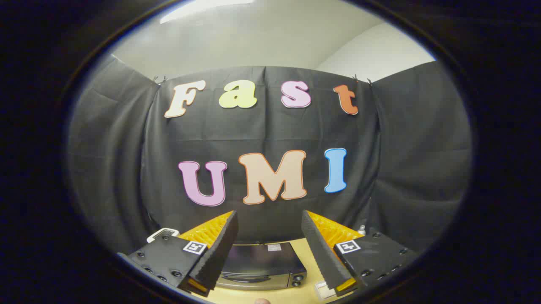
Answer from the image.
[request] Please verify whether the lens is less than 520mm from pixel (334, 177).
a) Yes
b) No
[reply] b
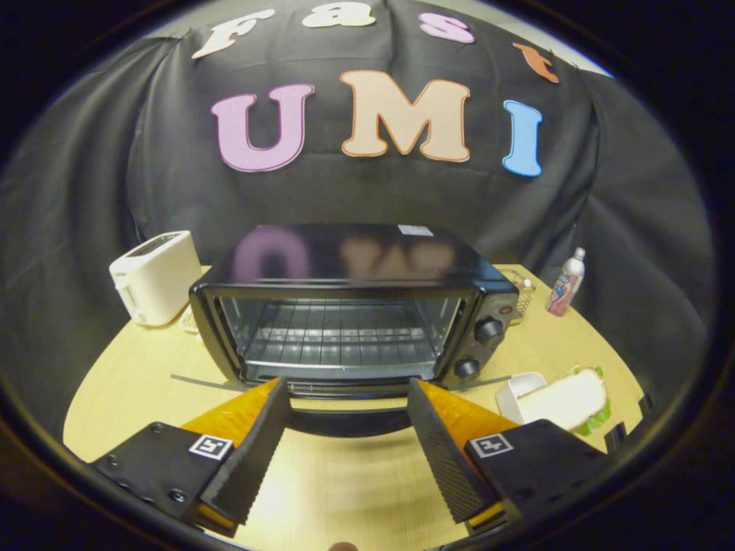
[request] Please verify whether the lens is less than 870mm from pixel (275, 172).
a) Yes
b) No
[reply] a
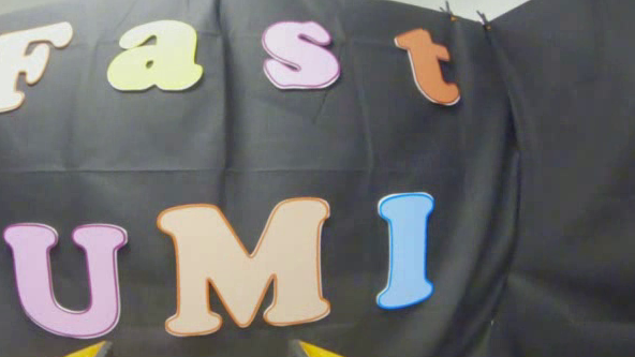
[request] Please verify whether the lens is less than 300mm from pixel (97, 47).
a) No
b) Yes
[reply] a
